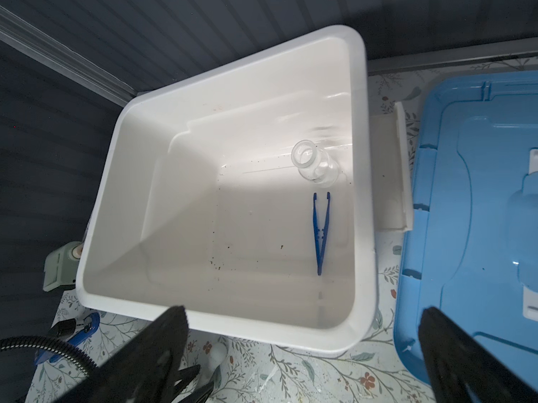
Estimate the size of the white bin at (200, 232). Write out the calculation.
Actual size ≈ 23.6 cm
Edge pixels: (219, 333), (270, 48)
Size in pixels = √((270 - 219)² + (333 - 48)²) = 290 px
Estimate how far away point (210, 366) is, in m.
0.363
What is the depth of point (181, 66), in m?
0.540
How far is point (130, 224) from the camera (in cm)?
31.1
